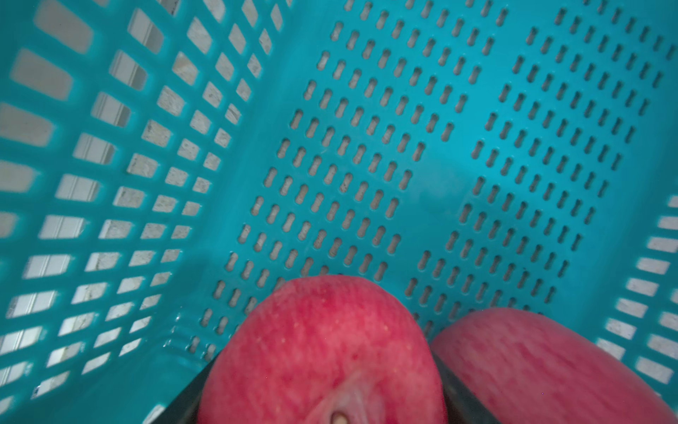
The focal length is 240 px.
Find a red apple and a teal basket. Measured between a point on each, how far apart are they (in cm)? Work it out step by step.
Red apple: at (326, 357), depth ≈ 6.2 cm
Teal basket: at (441, 149), depth ≈ 12.7 cm
Difference in the image plane ≈ 9.2 cm
Depth difference = 12.7 - 6.2 = 6.5 cm
Straight-line distance = √(difference in the image plane² + depth difference²) = √(9.2² + 6.5²) = 11.3 cm
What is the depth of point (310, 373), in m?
0.060
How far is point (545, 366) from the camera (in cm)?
8.1
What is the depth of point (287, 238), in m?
0.129
